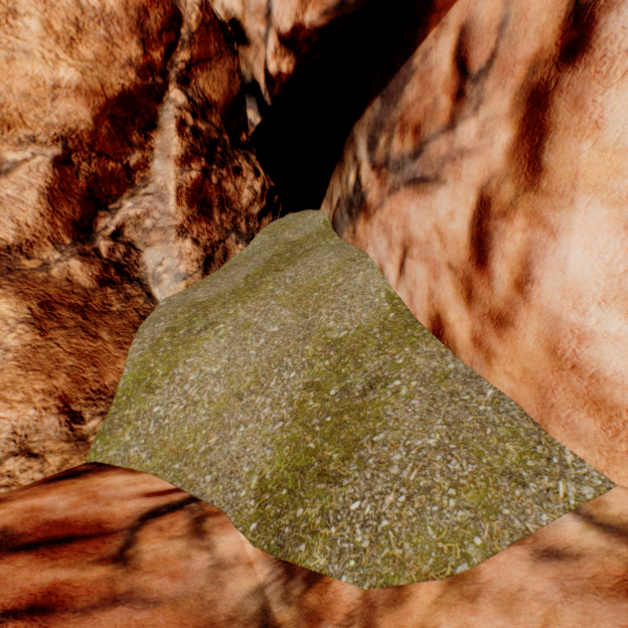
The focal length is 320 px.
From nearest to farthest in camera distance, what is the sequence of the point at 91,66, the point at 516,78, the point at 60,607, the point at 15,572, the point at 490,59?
the point at 60,607, the point at 15,572, the point at 516,78, the point at 490,59, the point at 91,66

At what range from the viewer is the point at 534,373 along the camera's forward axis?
2.86 m

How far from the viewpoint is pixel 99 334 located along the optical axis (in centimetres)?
533

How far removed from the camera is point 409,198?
4.54 metres

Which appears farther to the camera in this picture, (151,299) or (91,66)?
(151,299)

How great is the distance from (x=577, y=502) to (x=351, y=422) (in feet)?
6.47

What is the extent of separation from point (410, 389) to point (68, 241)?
5927 millimetres

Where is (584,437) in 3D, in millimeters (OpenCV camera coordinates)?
(2145, 981, 2526)

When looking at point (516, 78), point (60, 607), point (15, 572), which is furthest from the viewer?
point (516, 78)

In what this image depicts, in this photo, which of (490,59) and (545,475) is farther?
(490,59)

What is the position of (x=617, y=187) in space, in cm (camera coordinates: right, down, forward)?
(209, -87, 220)

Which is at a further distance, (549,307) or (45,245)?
(45,245)

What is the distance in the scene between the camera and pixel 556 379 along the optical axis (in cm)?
266

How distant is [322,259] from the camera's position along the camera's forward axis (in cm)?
637

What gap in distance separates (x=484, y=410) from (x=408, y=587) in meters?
1.65

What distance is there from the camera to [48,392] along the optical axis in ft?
13.6

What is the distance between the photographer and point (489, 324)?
3.30 meters

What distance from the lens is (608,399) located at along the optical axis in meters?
2.37

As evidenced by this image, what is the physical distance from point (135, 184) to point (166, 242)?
1199 millimetres

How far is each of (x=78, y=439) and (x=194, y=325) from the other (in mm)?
2284

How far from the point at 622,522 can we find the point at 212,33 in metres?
8.71

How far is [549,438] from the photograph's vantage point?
273cm

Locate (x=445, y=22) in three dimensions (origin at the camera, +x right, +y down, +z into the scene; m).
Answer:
(1.51, -3.34, 3.65)
